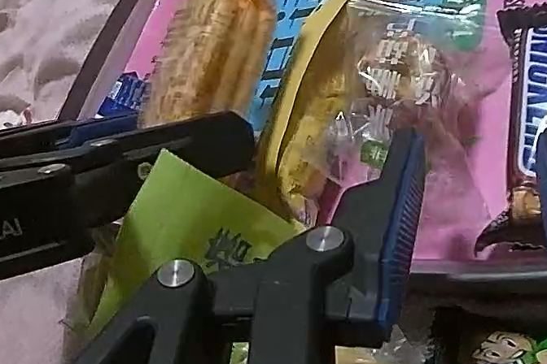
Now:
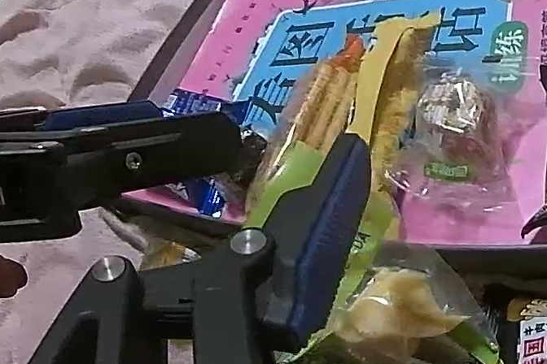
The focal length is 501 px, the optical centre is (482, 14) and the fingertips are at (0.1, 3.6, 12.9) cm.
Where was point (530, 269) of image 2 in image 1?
[484, 295]
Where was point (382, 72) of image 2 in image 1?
[319, 38]
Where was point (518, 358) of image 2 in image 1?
out of view
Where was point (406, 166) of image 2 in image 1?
[336, 155]
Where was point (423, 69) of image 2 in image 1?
[371, 31]
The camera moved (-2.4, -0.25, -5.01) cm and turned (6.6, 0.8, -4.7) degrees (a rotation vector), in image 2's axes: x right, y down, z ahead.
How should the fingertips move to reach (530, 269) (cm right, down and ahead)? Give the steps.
Match in image 1: (484, 295)
Lens distortion: large, but it has little effect on this depth
With the camera's turn undone = (484, 295) rotated by (-6.6, -0.8, 4.7) degrees = (450, 375)
Shift in y = 375 - 269 = 106 px
Pixels from centre = 375 - 14 = 361 px
Depth = (focal length · move down - pixels from centre · move ahead) / shift = (501 · (-0.25) - 361 · (-5.01)) / 106 = (-125.25 - (-1808.61)) / 106 = 1683.36 / 106 = 15.9 cm
Right of the camera ≈ 1.7 cm
Down from the camera ≈ 9.0 cm
From the fingertips = (right, down, depth) - fingertips = (1.7, 9.0, 15.9) - (0.1, 3.6, 12.9) = (1.6, 5.4, 3.0) cm
Between the fingers? no
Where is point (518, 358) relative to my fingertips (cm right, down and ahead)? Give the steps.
Match in image 1: out of view, so can't triangulate
Depth by eye ≈ 12.9 cm
Right of the camera ≈ 1.1 cm
Down from the camera ≈ 10.8 cm
From the fingertips = (right, down, depth) - fingertips = (1.1, 10.8, 12.9) - (0.1, 3.6, 12.9) = (1.0, 7.2, 0.0) cm
Between the fingers? no
